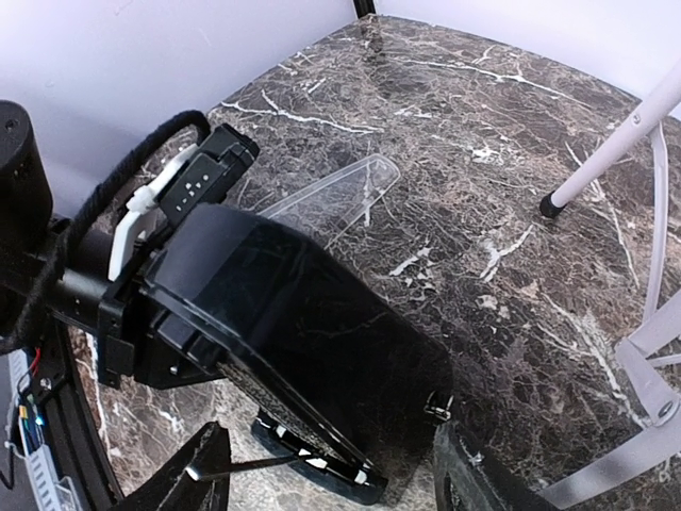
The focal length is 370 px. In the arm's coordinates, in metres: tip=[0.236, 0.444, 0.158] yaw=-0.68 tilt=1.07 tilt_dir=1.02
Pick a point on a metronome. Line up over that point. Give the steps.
Metronome: at (298, 319)
Where the gripper would land: (385, 462)
Gap right in the image ≈ 0.003 m
Gap up in the image ≈ 0.020 m
Image right, in the arm's axes = (cos(yaw), sin(yaw)) = (cos(-0.68), sin(-0.68)) = (0.778, -0.629)
Image up, in the arm's axes = (-sin(yaw), cos(yaw)) = (0.629, 0.778)
Move = gap right × image right + gap up × image up = 0.003 × (0.778, -0.629) + 0.020 × (0.629, 0.778) = (0.015, 0.014) m
New position = tip + move = (0.236, 0.444) + (0.015, 0.014) = (0.251, 0.458) m
Length of the move = √(0.015² + 0.014²) = 0.021 m
Lined up to begin with (within 0.02 m)? 0.021 ≥ 0.02, so no
